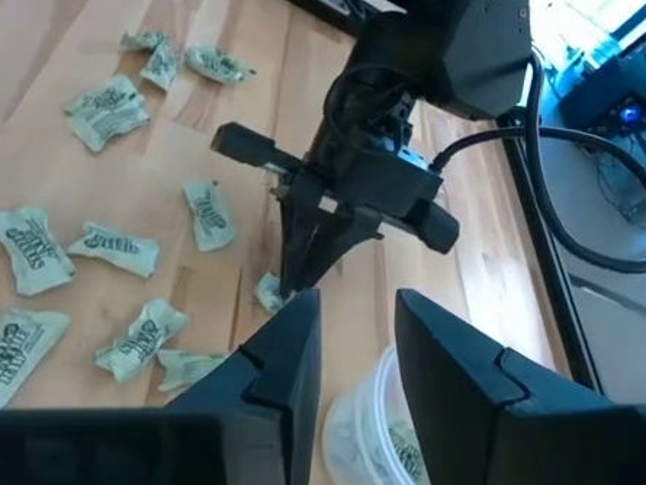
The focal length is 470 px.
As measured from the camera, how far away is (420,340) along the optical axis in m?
0.09

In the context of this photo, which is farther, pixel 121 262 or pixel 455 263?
pixel 455 263

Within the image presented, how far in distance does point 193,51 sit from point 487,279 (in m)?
0.36

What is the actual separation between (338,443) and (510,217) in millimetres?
404

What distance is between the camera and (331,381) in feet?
1.10

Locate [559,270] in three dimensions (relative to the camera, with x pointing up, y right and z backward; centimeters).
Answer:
(-3.3, 27.3, -54.4)

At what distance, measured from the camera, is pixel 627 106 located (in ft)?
10.52

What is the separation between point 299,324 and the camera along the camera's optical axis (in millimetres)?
86

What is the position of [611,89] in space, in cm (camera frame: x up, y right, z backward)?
(105.8, 199.7, -321.5)

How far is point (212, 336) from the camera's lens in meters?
0.31

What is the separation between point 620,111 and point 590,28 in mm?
1392

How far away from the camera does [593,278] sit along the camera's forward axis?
248.6cm

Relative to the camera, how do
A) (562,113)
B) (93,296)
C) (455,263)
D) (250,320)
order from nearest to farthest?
(93,296), (250,320), (455,263), (562,113)

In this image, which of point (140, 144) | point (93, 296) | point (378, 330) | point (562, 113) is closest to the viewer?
point (93, 296)

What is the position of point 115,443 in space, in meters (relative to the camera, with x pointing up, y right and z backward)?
(-0.015, -0.016, -0.036)

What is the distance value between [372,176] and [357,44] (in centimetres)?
9.8

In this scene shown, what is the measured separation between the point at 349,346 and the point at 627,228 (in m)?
3.34

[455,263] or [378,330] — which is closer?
[378,330]

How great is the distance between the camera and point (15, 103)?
318 millimetres

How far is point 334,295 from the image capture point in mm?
377

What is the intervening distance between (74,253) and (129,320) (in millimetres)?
51

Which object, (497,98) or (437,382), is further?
(497,98)

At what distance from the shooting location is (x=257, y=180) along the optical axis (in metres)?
0.40
